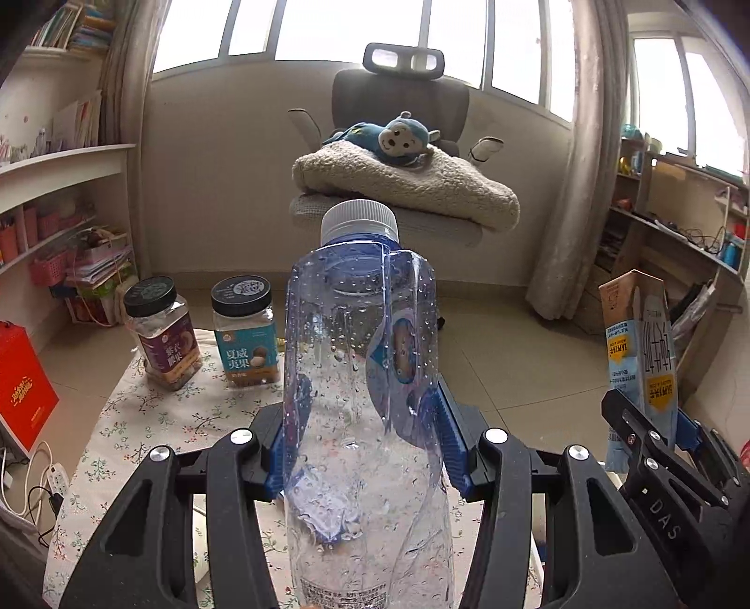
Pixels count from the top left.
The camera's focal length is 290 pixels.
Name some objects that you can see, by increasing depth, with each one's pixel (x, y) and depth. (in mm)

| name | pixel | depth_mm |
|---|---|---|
| plastic jar with black lid | [245, 331] | 381 |
| blue monkey plush toy | [403, 140] | 582 |
| gray office chair | [394, 79] | 840 |

